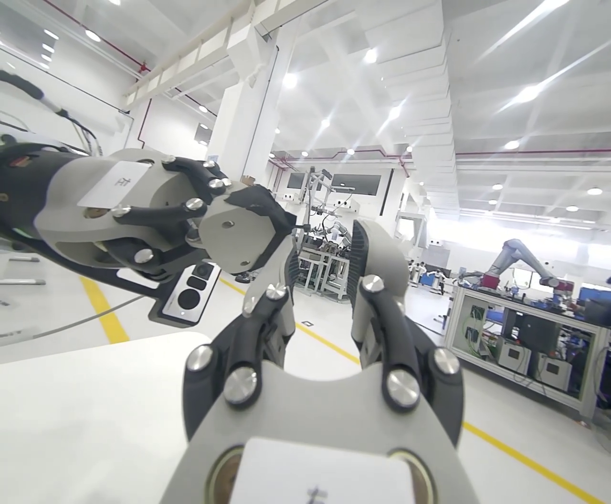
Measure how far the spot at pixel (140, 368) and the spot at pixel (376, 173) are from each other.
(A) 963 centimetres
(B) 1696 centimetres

A

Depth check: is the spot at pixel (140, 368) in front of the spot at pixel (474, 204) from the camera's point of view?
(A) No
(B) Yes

B

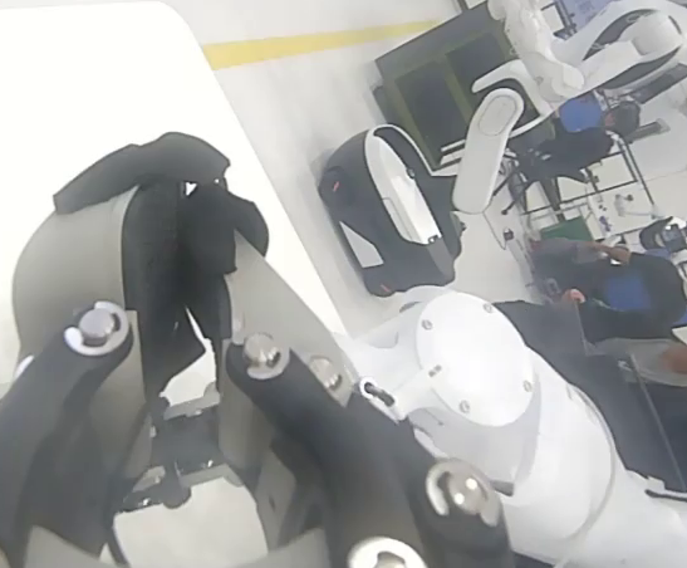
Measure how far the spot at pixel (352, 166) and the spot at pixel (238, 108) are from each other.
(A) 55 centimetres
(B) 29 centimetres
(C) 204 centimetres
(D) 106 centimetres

A

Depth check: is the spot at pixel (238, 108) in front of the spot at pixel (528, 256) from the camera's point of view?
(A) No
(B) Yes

B

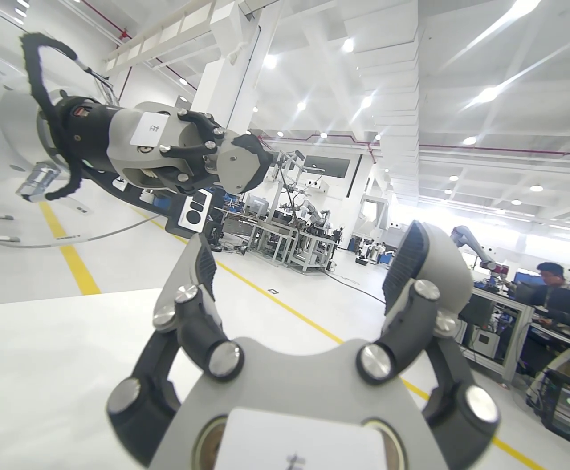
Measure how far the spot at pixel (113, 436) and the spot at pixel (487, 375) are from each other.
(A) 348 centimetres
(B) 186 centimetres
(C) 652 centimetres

A

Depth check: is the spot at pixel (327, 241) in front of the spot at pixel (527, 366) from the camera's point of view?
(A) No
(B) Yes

A

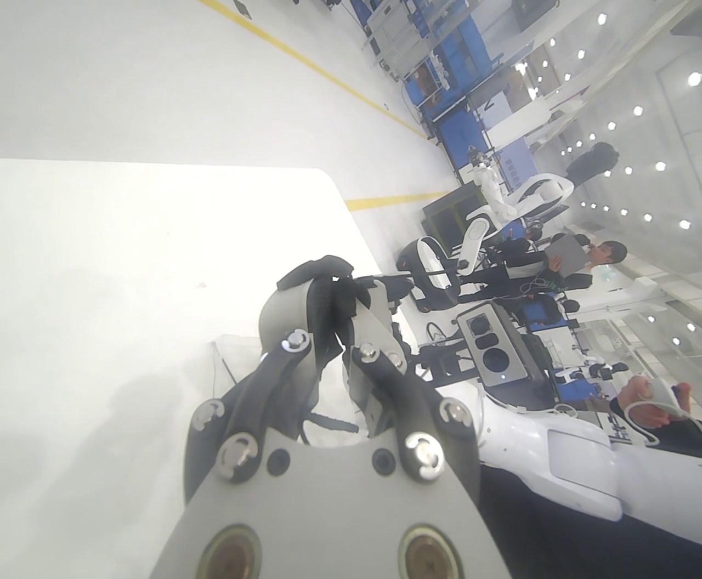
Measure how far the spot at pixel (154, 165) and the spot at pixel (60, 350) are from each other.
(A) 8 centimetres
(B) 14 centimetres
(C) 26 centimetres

C

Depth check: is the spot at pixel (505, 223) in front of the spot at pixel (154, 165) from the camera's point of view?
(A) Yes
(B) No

B

